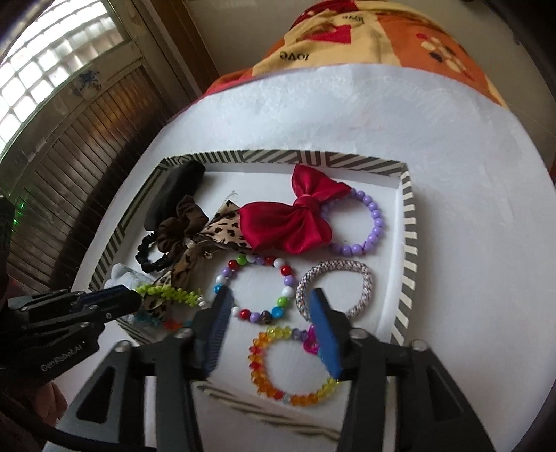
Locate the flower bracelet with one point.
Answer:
(173, 294)

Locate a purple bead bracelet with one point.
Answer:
[371,236]

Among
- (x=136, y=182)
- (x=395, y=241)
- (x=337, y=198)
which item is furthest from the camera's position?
(x=136, y=182)

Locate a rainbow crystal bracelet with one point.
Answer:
[295, 396]

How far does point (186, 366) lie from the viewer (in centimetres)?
6.3

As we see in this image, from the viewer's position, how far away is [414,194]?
0.586ft

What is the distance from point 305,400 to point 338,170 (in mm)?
209

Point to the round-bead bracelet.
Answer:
(286,291)

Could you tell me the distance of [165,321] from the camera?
0.182 metres

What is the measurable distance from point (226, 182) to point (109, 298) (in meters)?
0.191

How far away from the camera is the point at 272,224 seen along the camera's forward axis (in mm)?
181

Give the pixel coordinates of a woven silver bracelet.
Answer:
(334,278)

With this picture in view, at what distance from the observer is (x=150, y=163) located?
35.8 cm

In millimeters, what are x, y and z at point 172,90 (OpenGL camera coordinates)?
(-298, 459, -500)

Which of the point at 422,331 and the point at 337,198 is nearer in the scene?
the point at 422,331

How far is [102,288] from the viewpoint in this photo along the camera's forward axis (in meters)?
0.221

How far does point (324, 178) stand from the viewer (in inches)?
7.94

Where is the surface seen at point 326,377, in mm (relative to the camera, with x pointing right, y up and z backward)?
(42, -102, -128)

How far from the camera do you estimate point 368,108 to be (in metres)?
0.216

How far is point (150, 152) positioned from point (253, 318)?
0.407 metres

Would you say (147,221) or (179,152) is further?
(179,152)

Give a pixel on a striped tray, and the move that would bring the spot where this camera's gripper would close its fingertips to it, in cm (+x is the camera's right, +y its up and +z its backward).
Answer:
[408,243], offset (10.4, 3.2, -0.5)

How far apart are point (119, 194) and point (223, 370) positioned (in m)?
0.385
